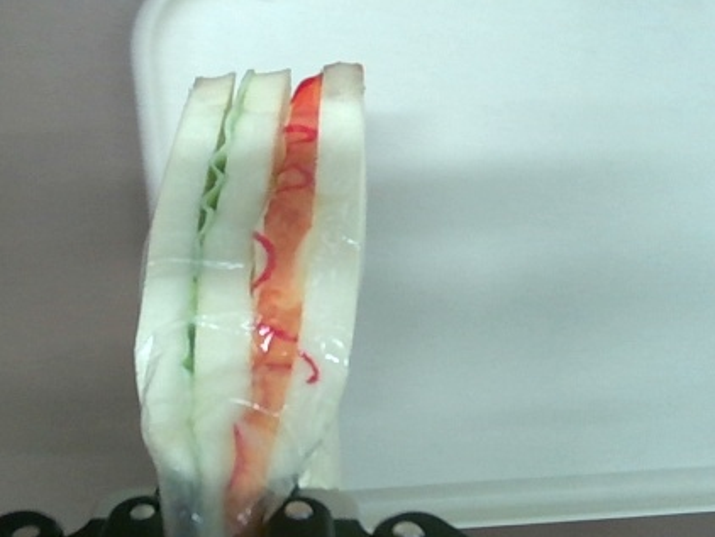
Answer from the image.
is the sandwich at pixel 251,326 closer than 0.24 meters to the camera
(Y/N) Y
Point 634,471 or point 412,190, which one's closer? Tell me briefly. Looks like point 412,190.
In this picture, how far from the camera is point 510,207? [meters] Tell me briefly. Estimated at 0.304 meters.
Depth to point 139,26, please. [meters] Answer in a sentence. It's about 0.261 meters away.
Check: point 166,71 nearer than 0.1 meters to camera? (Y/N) N
